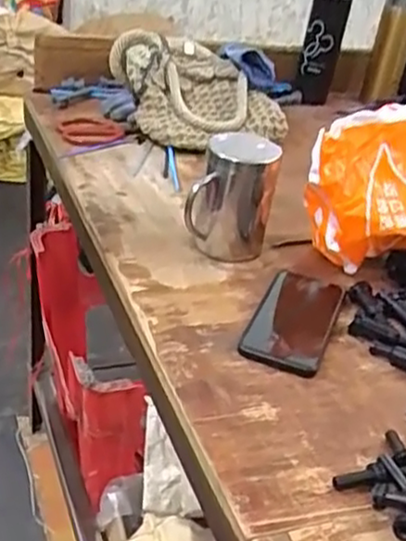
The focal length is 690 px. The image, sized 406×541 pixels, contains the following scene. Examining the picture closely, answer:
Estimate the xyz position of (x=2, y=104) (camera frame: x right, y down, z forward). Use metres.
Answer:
(-0.644, -0.528, 2.235)

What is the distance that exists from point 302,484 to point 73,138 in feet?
2.120

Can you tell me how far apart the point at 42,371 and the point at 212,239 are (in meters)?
0.733

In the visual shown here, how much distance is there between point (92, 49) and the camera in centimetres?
109.2

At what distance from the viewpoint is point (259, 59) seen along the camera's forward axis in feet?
3.531

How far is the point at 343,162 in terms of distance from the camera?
2.302 feet

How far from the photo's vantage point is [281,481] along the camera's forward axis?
501mm

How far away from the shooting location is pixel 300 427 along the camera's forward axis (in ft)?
1.820

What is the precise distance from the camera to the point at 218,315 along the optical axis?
668mm

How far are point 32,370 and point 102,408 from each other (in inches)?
18.63

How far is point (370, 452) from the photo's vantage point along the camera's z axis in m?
0.545

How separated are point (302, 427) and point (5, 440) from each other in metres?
1.046

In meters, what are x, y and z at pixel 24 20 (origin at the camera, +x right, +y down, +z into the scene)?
(-0.528, -0.730, 2.088)

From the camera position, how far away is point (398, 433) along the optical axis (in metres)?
0.563

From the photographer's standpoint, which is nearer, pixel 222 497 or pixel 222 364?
pixel 222 497

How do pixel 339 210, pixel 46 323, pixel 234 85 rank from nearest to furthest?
pixel 339 210, pixel 234 85, pixel 46 323

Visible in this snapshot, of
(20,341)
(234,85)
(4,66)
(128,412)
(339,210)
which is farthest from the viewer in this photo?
(4,66)

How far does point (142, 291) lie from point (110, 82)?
1.818ft

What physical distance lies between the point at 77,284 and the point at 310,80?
53.6 cm

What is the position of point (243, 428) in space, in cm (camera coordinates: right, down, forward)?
(3.2, 12.7, 54.5)

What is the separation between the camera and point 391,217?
70.9 cm

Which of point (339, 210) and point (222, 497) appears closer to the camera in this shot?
point (222, 497)

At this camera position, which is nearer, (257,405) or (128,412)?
(257,405)
